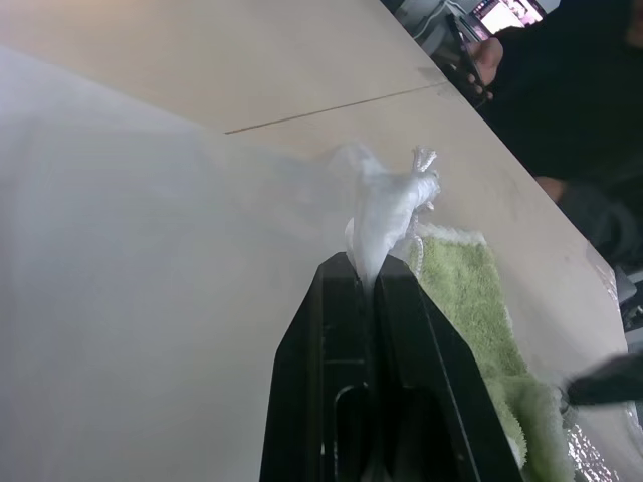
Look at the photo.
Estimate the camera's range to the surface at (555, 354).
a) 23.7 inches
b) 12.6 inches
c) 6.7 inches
b)

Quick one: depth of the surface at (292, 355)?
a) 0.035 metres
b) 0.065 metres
b)

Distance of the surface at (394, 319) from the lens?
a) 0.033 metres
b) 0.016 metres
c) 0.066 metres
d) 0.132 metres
c)

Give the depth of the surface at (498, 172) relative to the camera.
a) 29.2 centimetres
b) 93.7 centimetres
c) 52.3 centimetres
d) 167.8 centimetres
c)

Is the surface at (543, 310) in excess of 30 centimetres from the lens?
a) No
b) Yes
b)

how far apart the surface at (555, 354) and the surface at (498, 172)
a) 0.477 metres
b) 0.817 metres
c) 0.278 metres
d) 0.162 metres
c)

